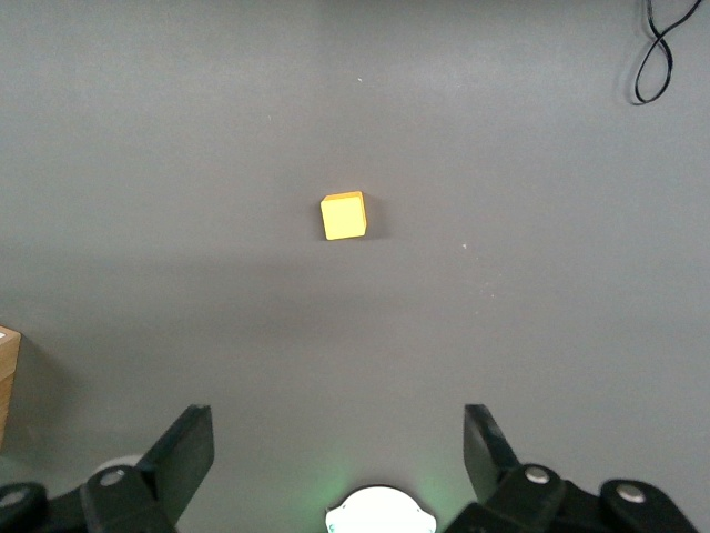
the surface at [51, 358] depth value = 68.9 centimetres
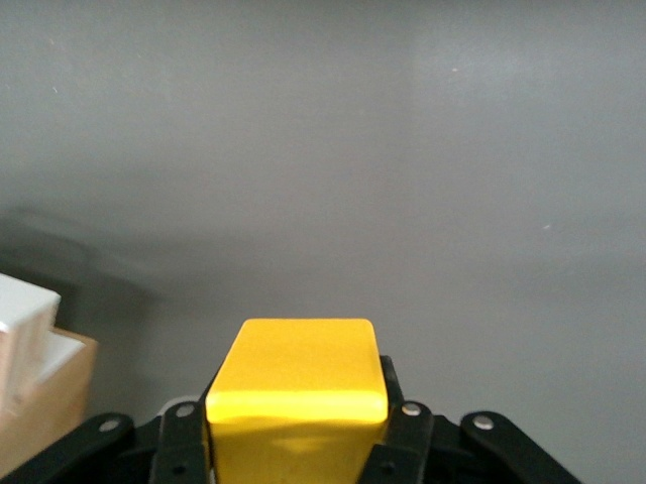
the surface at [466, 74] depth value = 49.6 centimetres
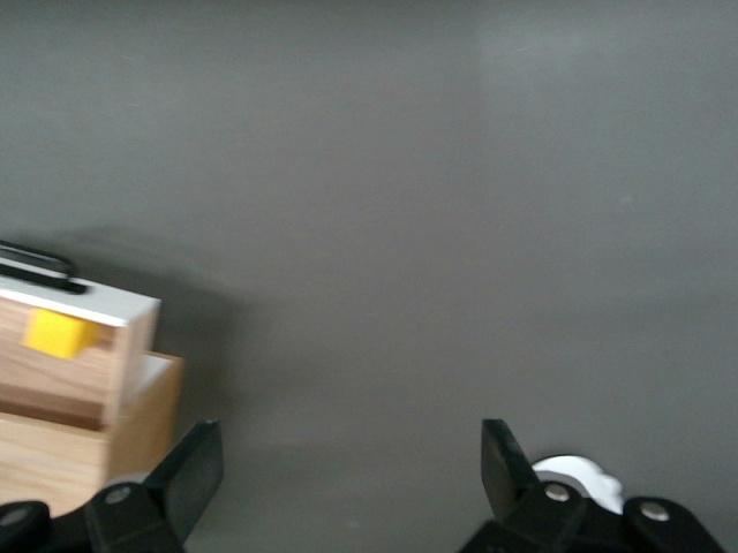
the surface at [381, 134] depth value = 60.1 centimetres
